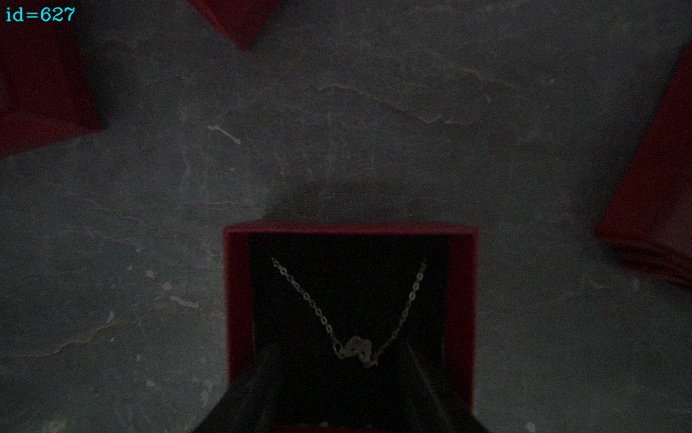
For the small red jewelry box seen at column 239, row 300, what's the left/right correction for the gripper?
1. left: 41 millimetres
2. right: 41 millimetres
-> 1
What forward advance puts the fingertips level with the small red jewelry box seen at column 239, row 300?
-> 10 millimetres
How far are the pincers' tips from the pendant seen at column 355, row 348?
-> 16 millimetres
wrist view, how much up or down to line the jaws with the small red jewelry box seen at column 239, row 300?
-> Up: 16 millimetres
